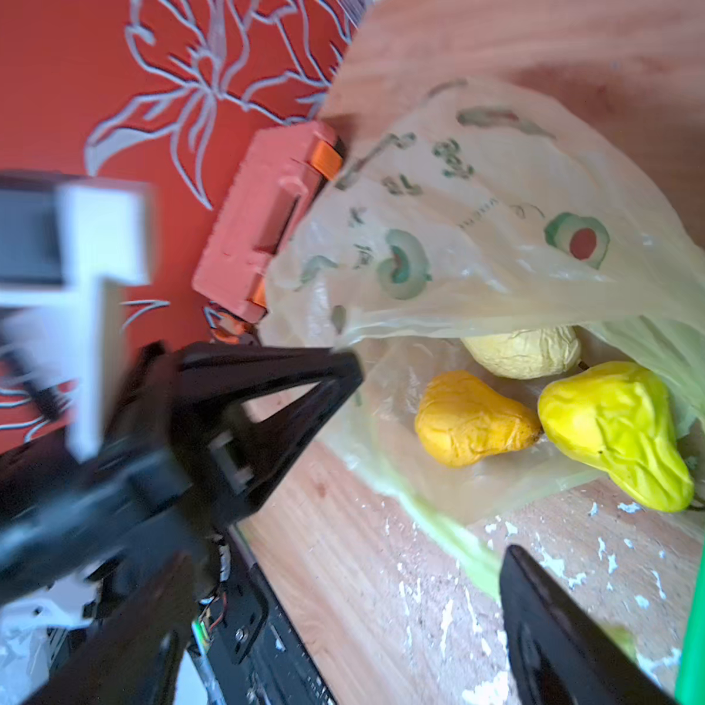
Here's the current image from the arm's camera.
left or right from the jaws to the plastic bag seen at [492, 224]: Right.
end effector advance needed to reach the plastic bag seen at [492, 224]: 15.8 cm.
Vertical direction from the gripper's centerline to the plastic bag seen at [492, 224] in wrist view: Up.
